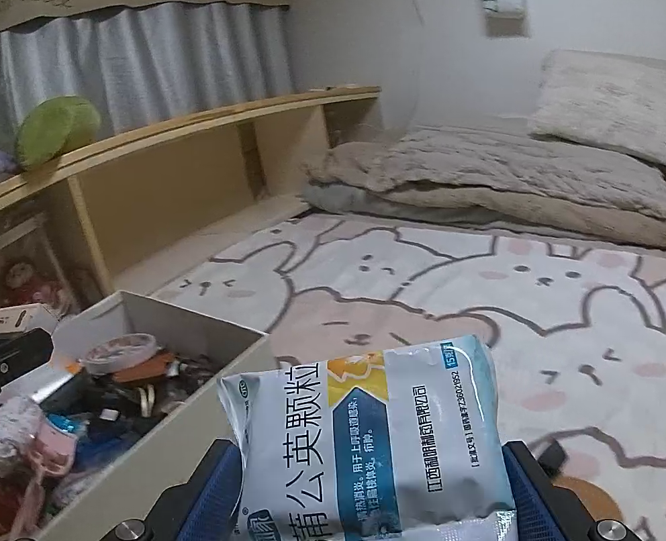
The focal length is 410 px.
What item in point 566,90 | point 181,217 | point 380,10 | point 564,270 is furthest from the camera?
point 380,10

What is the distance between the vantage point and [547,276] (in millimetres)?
584

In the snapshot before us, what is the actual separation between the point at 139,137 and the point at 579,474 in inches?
30.54

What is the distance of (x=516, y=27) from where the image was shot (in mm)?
976

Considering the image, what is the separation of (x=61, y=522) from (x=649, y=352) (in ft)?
1.877

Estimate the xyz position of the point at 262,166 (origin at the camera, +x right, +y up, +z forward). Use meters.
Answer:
(-0.220, 0.324, 1.246)

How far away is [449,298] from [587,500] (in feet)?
1.227

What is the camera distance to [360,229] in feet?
2.844

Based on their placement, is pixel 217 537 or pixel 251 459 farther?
pixel 251 459

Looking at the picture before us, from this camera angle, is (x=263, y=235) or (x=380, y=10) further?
(x=380, y=10)

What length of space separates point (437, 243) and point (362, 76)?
2.752 ft

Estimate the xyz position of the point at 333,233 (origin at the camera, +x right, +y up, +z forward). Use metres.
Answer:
(0.000, 0.078, 0.869)

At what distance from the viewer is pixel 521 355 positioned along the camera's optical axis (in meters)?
0.431

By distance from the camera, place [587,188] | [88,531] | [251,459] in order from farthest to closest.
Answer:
[587,188] → [88,531] → [251,459]

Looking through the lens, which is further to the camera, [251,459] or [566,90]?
[566,90]

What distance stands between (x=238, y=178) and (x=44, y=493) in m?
1.063

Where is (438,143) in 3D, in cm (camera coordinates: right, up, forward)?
(22.6, 28.9, 87.5)

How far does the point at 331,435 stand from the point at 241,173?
1.177m

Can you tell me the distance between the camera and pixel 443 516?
0.087 metres

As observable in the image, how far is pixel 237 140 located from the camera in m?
1.167

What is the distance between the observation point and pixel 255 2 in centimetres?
117.8

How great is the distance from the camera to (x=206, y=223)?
1104 millimetres

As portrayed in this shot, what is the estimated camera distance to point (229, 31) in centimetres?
113.4
